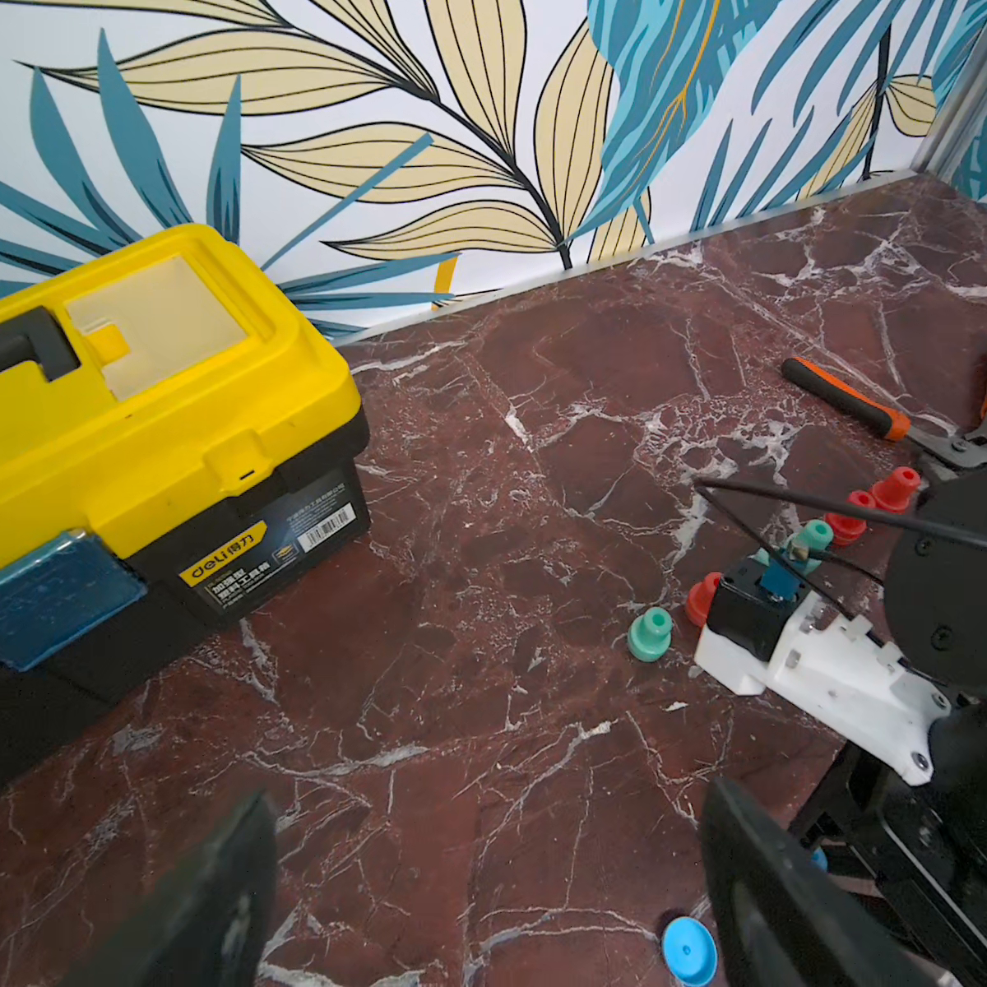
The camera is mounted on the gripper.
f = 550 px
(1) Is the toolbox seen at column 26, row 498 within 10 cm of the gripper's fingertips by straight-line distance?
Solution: No.
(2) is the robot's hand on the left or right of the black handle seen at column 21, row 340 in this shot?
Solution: Right.
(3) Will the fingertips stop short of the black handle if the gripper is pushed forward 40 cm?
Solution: No.
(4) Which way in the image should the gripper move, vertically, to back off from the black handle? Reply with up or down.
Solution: Down.
